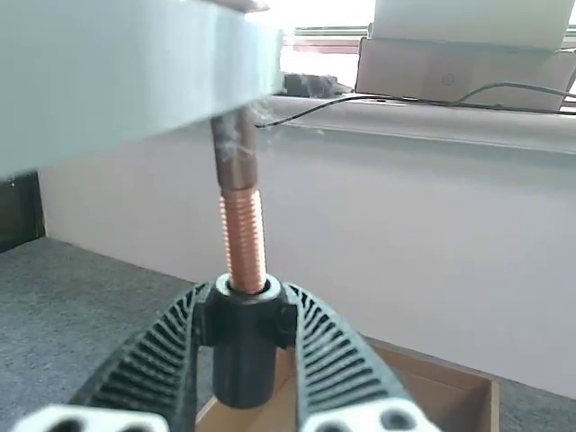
**Question:** please estimate depth for the surface at [229, 130]
[A] 9.8 cm [B] 16.7 cm
**Answer:** A

**Question:** please estimate depth for the black sleeve near [240, 352]
[A] 11.3 cm [B] 36.6 cm [C] 20.3 cm
**Answer:** A

**Question:** please estimate depth for the surface at [384, 213]
[A] 42.5 cm [B] 27.1 cm
**Answer:** A

**Question:** please estimate depth for the surface at [534, 238]
[A] 36.8 cm [B] 68.5 cm
**Answer:** A

**Question:** please estimate depth for the surface at [269, 204]
[A] 48.9 cm [B] 143.0 cm [C] 83.6 cm
**Answer:** A

**Question:** please estimate depth for the surface at [400, 410]
[A] 16.3 cm [B] 7.7 cm
**Answer:** B

**Question:** Need to know the nearer one: the surface at [498, 137] or the surface at [326, 372].
[A] the surface at [326, 372] [B] the surface at [498, 137]
**Answer:** A

**Question:** Please estimate how far the surface at [229, 130] lies from the surface at [326, 372].
[A] 2.8 cm [B] 5.9 cm [C] 1.3 cm [D] 0.6 cm
**Answer:** B

